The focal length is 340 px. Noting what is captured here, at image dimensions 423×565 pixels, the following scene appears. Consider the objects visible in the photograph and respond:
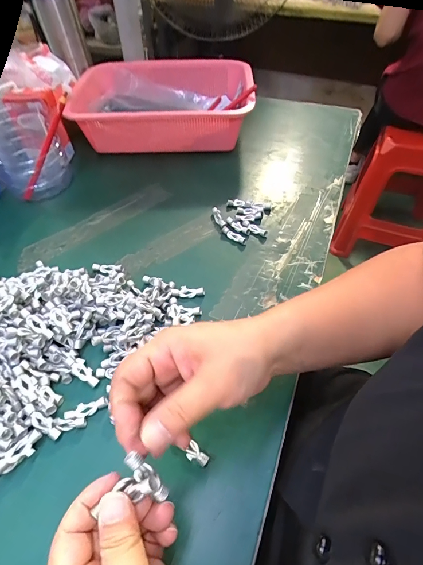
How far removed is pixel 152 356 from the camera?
21.6cm

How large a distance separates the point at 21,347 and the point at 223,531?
9.12 inches

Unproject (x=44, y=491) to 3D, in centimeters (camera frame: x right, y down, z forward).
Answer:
(-13.5, 16.8, 27.1)

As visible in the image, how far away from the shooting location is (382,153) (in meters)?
1.17

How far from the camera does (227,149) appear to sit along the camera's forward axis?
22.11 inches

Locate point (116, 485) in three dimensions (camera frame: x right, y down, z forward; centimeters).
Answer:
(-5.7, 12.1, 20.0)

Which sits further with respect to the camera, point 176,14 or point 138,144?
point 176,14

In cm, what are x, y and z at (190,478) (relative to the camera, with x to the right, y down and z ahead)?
(-1.7, 15.6, 26.8)

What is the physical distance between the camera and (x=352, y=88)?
202.4cm

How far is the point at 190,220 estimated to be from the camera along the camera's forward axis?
467 mm

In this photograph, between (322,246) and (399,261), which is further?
(322,246)

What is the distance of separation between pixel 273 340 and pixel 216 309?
147 mm

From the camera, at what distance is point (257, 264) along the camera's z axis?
1.356 ft

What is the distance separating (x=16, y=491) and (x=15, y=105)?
0.49 m

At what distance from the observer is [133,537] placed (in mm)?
182

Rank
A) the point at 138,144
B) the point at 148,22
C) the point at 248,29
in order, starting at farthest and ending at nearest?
the point at 148,22, the point at 248,29, the point at 138,144

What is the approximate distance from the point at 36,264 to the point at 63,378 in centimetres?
16.6

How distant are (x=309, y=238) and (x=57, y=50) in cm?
54.0

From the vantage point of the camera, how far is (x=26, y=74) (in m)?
0.49

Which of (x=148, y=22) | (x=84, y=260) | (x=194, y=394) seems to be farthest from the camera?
(x=148, y=22)

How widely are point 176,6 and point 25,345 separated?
1.03 metres

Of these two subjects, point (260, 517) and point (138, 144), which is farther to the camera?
point (138, 144)

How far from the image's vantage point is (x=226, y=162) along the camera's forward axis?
56.2 cm
